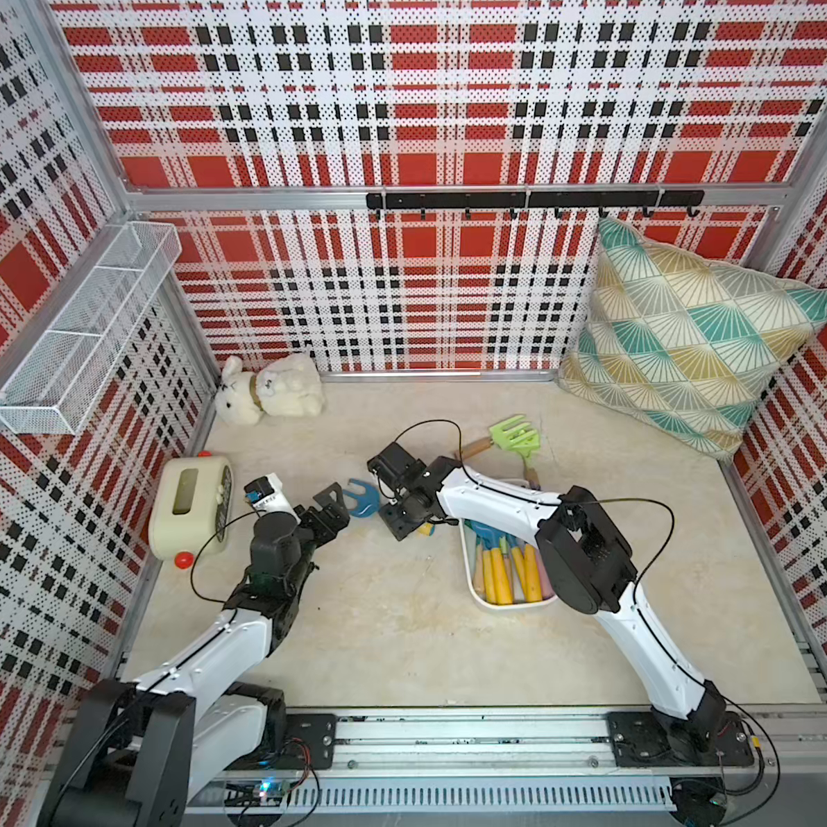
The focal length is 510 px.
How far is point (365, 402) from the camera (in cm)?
120.8
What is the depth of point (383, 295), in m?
1.123
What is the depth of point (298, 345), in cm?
123.8
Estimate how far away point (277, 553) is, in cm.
65.4
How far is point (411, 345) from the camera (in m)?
1.242
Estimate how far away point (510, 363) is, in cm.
128.7
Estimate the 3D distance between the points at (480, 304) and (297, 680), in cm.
82.2
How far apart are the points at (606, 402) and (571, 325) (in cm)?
20.6
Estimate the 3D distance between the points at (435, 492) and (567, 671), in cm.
38.6
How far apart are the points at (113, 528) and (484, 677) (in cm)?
69.1
